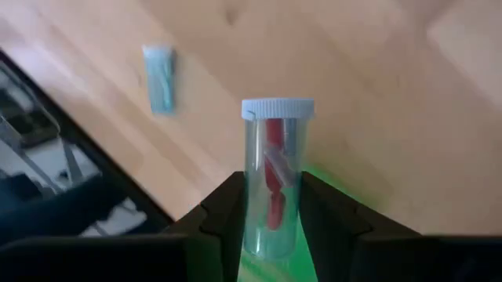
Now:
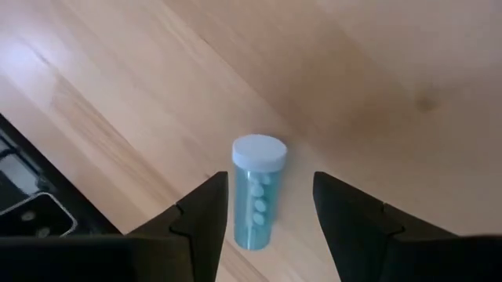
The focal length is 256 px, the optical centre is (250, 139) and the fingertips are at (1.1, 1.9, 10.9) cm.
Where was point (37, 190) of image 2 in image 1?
[32, 107]
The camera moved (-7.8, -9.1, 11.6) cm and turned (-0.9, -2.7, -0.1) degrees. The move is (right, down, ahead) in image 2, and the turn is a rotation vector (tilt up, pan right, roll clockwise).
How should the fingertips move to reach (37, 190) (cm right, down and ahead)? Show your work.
In image 1: (32, 107)
Lens distortion: small
Without the rotation = (32, 107) rotated by (0.9, 2.7, 0.1) degrees = (52, 104)
Shift in y = 104 - 190 = -86 px
Pixels from centre = 104 - 139 = -35 px
Depth = (focal length * move down - pixels from centre * move ahead) / shift = (256 * (-9.1) - (-35) * 11.6) / (-86) = (-2329.6 - (-406)) / (-86) = -1923.6 / (-86) = 22.4 cm
Right of the camera: about -18.9 cm
Down from the camera: about 4.5 cm
Offset = (right, down, depth) - fingertips = (-18.9, 4.5, 22.4) - (1.1, 1.9, 10.9) = (-20.0, 2.6, 11.5) cm
Between the fingers? no
